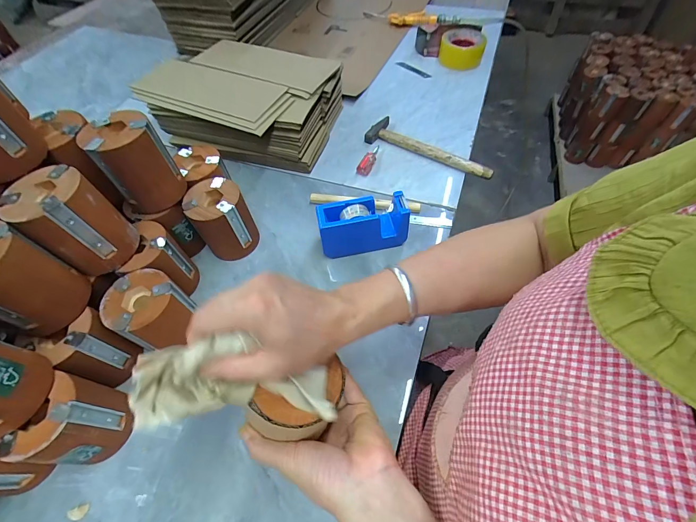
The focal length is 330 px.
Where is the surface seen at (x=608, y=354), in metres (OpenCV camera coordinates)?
(0.118, 0.042, 0.150)

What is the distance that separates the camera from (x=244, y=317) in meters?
0.241

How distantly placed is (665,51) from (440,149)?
1.144 metres

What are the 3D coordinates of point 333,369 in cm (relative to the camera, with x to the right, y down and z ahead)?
(-1.4, 9.7, 29.5)

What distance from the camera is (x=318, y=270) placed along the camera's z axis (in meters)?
0.493

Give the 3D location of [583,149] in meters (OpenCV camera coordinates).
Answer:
(0.868, -0.409, 1.213)

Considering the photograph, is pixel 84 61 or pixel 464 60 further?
pixel 84 61

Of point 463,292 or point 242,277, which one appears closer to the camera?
point 463,292

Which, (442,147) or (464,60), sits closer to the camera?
(442,147)

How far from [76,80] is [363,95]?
0.658m

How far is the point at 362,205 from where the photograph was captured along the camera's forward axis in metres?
0.452

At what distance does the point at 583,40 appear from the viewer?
5.156 ft

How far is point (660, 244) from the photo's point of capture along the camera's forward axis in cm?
14.4

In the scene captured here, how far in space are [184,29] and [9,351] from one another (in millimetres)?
747

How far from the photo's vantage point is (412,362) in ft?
1.367

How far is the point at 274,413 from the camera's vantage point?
10.29 inches

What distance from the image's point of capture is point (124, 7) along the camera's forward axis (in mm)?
1039

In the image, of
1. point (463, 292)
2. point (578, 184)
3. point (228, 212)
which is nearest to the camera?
point (463, 292)

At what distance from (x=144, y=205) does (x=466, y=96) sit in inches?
25.02

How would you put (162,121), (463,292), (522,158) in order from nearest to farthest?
(463,292)
(162,121)
(522,158)

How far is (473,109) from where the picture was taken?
0.666 meters

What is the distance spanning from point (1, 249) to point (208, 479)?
11.54 inches

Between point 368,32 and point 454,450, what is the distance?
91.6 centimetres
